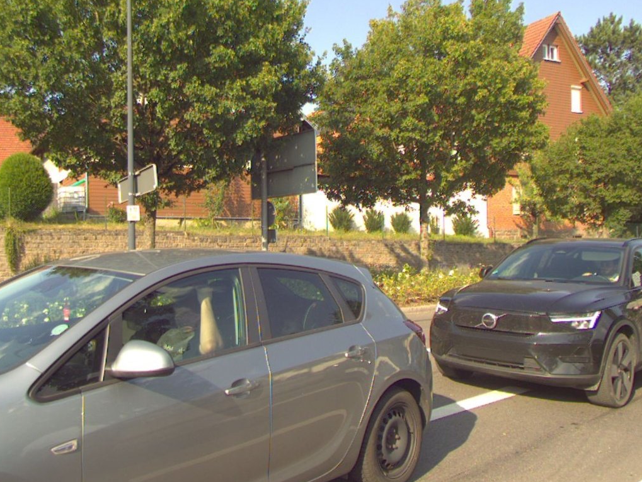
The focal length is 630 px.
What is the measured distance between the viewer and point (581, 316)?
6343mm

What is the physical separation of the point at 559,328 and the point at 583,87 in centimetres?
3800

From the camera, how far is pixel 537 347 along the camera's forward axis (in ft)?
20.9

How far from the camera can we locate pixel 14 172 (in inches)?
819

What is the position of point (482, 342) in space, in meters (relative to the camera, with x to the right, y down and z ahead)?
(1.55, 0.96, 6.52)

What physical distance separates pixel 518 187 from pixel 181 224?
20.1 m

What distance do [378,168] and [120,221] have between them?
11052mm

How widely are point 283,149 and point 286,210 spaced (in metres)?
14.1

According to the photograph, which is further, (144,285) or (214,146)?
(214,146)

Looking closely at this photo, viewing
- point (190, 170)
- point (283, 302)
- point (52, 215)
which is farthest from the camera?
point (52, 215)

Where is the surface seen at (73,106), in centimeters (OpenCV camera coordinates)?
(-485, -255, 1170)

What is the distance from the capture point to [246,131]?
12103mm

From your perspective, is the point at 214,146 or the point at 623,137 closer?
the point at 214,146

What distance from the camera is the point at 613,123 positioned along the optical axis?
1010 inches

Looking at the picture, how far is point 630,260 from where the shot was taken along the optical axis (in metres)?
7.33

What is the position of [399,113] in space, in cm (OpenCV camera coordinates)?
(202, -327, 1723)

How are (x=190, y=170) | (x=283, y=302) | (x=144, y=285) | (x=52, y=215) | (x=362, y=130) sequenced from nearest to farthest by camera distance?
(x=144, y=285) → (x=283, y=302) → (x=190, y=170) → (x=362, y=130) → (x=52, y=215)

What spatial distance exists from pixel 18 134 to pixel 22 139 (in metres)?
0.27

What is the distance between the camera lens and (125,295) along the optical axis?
2668mm

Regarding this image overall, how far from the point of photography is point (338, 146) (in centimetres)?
1866

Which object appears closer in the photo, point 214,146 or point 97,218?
point 214,146

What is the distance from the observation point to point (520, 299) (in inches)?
255

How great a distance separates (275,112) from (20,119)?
5.32 m
